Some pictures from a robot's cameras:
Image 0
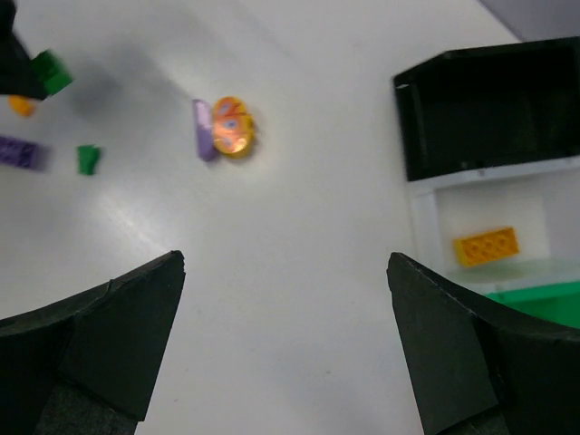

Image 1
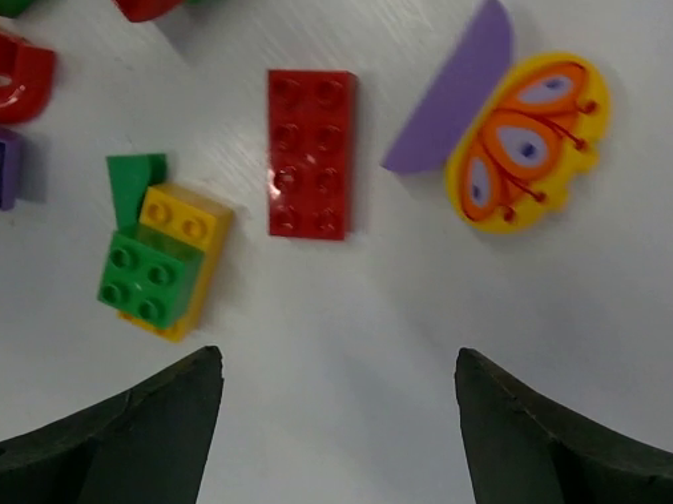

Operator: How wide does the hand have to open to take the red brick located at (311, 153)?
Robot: 33 millimetres
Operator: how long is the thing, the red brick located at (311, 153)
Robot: 62 millimetres
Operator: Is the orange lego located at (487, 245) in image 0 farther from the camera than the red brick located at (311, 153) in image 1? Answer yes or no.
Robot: Yes
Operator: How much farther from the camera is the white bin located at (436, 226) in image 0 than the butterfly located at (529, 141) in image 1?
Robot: 200 millimetres
